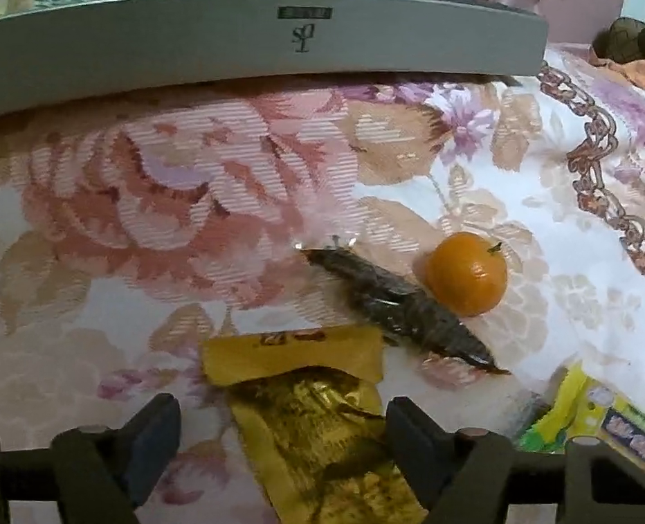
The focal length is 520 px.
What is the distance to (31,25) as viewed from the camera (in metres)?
0.139

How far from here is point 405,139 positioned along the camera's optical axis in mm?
242

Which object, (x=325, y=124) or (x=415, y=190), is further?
(x=415, y=190)

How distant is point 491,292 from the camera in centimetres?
20.3

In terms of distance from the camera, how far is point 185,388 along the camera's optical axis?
0.163 metres

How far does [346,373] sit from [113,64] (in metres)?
0.136

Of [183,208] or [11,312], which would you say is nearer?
[11,312]

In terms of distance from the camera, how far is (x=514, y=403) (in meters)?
0.180

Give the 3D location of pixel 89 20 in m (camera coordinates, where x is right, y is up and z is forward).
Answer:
(-0.077, 0.083, 0.149)

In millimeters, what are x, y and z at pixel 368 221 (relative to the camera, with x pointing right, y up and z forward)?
(21, 19, 238)

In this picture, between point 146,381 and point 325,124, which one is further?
point 325,124

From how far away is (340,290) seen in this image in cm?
20.7

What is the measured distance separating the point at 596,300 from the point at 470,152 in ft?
0.334

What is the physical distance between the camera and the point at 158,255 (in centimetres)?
19.7

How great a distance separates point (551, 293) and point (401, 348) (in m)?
0.092

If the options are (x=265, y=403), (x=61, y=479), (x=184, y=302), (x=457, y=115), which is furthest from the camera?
(x=457, y=115)

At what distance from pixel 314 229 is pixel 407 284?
0.159 ft

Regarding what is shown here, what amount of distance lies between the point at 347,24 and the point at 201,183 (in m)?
0.091

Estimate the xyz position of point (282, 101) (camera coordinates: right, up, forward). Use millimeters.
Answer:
(-17, 70, 218)

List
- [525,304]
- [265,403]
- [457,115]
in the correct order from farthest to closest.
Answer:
[457,115]
[525,304]
[265,403]

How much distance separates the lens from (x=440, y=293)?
212mm

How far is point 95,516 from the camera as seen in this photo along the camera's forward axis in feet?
0.210

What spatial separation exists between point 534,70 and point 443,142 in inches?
3.41
